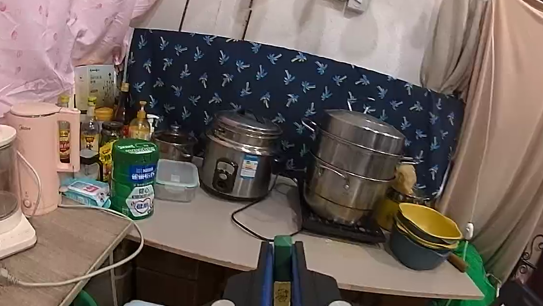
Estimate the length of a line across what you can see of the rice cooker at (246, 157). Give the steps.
True size ≈ 22.0 cm
Edges: (205, 149), (272, 163)
Size in the image = √((272 − 205)² + (163 − 149)²) = 68 px
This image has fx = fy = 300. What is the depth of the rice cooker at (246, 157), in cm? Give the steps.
Distance from the camera = focal length × true size / size in the image = 300 × 22.0 / 68 = 97.1 cm
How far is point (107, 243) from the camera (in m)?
0.549
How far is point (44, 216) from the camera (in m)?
0.538
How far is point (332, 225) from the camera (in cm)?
90.3
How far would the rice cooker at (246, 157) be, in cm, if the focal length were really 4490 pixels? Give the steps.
Distance from the camera = focal length × true size / size in the image = 4490 × 22.0 / 68 = 1452.6 cm
